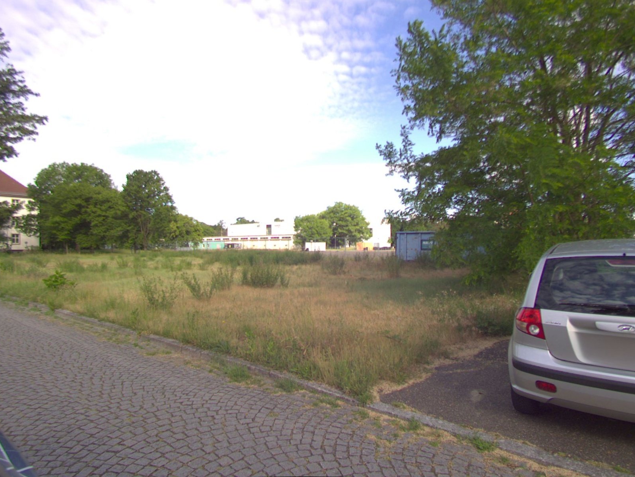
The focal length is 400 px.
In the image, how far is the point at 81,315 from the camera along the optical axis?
27.5 feet

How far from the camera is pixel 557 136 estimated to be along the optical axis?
6.56 meters

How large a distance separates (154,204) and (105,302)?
4666 cm

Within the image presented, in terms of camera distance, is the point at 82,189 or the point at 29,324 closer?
the point at 29,324

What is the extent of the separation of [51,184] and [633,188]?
85752mm

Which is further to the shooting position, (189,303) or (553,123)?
(189,303)

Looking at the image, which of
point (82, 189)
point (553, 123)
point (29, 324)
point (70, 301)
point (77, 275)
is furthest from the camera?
point (82, 189)

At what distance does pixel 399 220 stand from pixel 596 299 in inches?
227

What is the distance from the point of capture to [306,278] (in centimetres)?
1594

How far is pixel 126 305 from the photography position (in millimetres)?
8569

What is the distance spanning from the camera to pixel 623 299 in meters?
3.16

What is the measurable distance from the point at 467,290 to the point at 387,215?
91.4 inches

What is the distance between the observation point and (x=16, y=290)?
12081 mm

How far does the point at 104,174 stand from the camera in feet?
258

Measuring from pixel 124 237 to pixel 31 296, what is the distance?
175 ft

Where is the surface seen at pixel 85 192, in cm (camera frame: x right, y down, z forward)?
(-3569, -678, 5987)

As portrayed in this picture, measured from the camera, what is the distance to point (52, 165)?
251 ft

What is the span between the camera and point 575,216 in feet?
25.4

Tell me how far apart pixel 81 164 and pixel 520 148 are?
8703cm

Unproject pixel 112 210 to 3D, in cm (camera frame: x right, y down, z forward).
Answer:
(-3116, -414, 5943)

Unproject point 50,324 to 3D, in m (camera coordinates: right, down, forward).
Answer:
(-5.35, 1.66, 7.79)

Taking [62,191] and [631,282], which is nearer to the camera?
[631,282]

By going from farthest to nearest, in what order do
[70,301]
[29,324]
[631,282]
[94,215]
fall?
[94,215] → [70,301] → [29,324] → [631,282]
